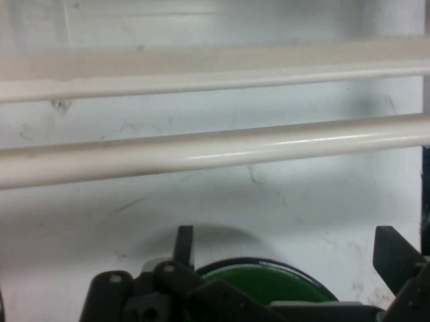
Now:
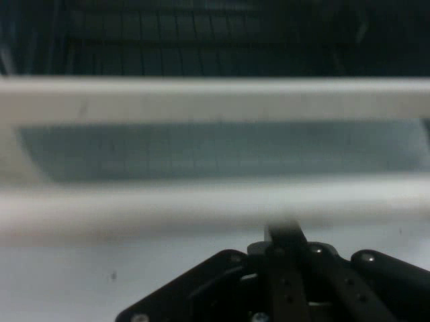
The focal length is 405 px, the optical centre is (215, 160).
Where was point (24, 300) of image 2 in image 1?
out of view
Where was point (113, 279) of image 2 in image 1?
[70, 16]
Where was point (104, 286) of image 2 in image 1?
[61, 22]
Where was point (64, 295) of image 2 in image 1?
[19, 28]
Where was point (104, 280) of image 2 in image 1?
[60, 16]
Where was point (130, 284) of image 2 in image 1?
[88, 21]
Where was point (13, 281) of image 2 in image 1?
out of view
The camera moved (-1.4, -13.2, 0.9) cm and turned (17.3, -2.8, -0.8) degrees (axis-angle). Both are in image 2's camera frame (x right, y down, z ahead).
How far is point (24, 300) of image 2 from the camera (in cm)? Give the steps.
In image 1: out of view, so can't triangulate
Estimated depth ~ 38.0 cm
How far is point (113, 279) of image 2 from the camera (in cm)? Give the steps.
In image 1: (70, 16)
Lens distortion: small
Corrected for the turn = (70, 16) rotated by (-17.3, 2.8, 0.8) degrees = (101, 143)
Parallax in y = 143 - 279 = -136 px
Pixels from centre = 143 - 160 = -17 px
Depth = (focal length * move down - pixels from centre * move ahead) / parallax = (405 * (-13.2) - (-17) * 0.9) / (-136) = (-5346 - (-15.3)) / (-136) = -5330.7 / (-136) = 39.2 cm
